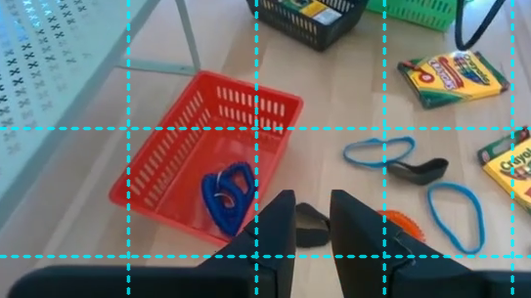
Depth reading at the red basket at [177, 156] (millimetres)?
318 mm.
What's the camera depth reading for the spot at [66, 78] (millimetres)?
211 mm.
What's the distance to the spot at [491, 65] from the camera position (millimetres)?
388 mm.
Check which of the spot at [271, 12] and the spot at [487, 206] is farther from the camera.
The spot at [271, 12].
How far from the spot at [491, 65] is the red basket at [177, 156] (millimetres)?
400 mm.
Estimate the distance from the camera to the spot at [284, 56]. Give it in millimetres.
415 mm.
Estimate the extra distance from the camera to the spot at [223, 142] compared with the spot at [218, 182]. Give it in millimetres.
48 mm.
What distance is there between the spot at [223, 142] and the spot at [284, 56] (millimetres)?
154 mm.
